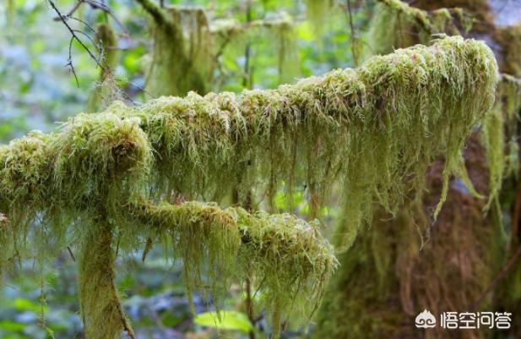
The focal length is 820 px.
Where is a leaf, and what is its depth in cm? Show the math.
Pixel: (225, 320)
Opposite edges: (195, 318), (252, 325)
Size in pixels = sqrt((252 - 195)^2 + (325 - 318)^2) = 57 px
Actual size ≈ 16.0 cm
Depth = focal length * actual size / size in pixels = 820 * 16.0 / 57 = 230.2 cm
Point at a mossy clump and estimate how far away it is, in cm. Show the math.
Pixel: (244, 252)
Opposite edges: (129, 215), (327, 279)
Size in pixels = sqrt((327 - 129)^2 + (279 - 215)^2) = 208 px
Actual size ≈ 36.8 cm
Depth = focal length * actual size / size in pixels = 820 * 36.8 / 208 = 145.1 cm
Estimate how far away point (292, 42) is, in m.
2.575
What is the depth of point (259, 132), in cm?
149.0
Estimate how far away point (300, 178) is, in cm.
156.0
